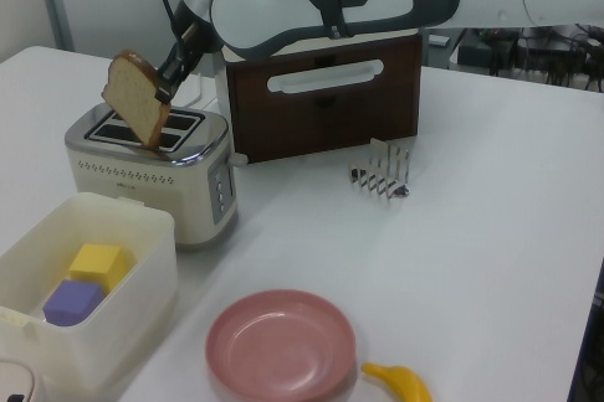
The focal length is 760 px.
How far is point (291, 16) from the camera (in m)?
0.725
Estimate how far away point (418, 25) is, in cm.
67.7
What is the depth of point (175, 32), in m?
0.938
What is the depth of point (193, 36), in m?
0.925
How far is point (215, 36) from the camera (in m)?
0.925
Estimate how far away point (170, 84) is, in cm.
95.5
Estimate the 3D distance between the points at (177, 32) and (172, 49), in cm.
4.1
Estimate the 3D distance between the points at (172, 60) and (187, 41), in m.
0.037
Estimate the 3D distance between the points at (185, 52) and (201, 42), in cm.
2.7
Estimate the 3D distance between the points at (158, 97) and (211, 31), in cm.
16.0
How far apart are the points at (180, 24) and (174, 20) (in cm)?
1.6
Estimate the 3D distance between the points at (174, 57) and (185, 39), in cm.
3.3
